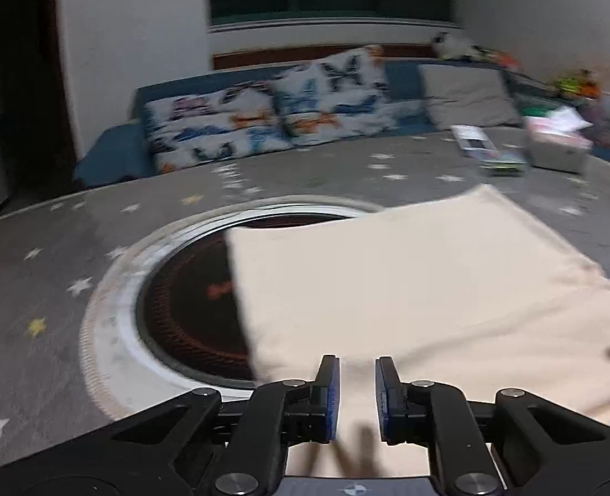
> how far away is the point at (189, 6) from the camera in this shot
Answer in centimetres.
180.8 cm
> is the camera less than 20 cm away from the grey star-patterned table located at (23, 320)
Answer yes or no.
no
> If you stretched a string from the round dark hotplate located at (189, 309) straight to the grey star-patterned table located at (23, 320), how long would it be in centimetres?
16.2 cm
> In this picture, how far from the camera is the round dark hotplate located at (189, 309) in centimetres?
30.4 cm
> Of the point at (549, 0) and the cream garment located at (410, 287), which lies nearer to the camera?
the cream garment located at (410, 287)
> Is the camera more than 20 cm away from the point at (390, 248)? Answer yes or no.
yes
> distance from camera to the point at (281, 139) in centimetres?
184.4 cm
